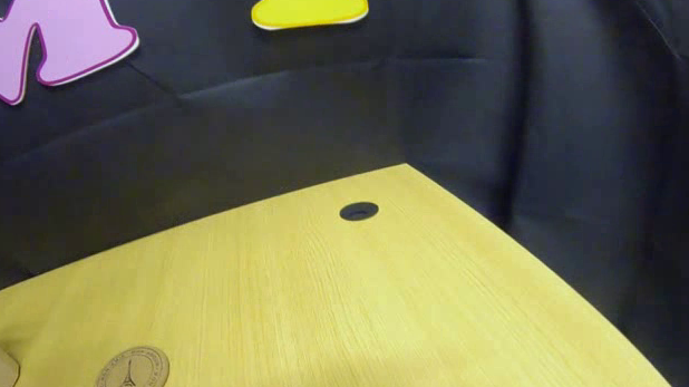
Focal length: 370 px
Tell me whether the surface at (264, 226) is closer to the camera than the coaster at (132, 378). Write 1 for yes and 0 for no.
0

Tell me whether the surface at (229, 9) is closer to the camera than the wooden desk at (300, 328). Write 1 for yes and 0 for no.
0

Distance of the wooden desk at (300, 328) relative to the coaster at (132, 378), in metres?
0.17 m

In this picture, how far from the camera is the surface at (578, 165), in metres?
0.50 m

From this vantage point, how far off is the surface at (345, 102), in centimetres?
53 cm

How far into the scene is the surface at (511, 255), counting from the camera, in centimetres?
35 cm

